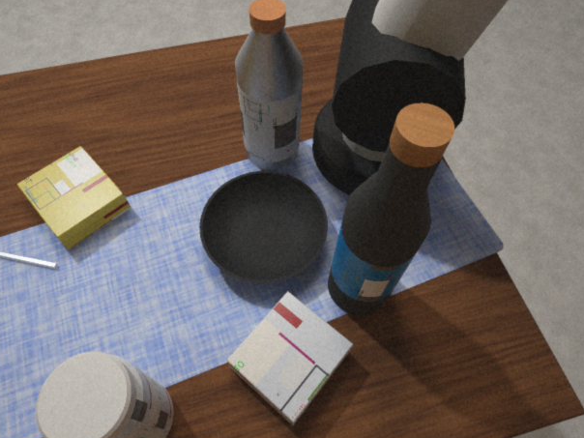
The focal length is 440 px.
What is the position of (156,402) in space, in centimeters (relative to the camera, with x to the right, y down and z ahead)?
(-9.7, 13.1, 31.4)

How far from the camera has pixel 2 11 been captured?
5.390 ft

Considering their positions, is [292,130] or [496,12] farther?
[292,130]

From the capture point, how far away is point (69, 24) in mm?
1611

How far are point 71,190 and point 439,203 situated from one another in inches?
15.20

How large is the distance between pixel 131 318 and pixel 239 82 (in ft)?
0.79

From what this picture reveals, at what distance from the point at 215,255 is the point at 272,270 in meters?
0.06

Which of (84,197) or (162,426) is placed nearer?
(162,426)

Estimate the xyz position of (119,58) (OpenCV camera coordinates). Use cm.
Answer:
(-23.1, -21.5, 58.2)

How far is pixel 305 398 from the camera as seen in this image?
349mm

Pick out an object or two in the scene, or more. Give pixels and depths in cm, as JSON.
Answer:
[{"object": "box", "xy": [289, 357], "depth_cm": 36.5}, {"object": "bottle", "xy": [270, 87], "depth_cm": 38.8}]

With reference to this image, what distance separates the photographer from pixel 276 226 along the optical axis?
0.46 metres

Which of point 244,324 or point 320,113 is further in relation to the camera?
point 320,113

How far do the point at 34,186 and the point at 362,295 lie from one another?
34.5 cm

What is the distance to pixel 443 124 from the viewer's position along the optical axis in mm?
229

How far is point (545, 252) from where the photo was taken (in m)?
1.19

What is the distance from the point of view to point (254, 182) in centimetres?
46.3

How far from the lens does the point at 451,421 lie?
0.37 metres
